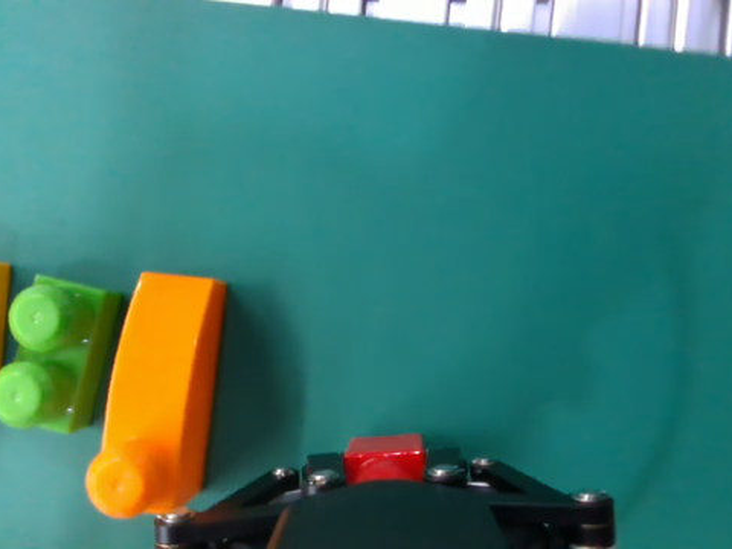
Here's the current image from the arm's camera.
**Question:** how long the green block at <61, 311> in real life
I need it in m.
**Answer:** 0.060 m

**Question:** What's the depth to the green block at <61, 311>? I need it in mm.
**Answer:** 274 mm

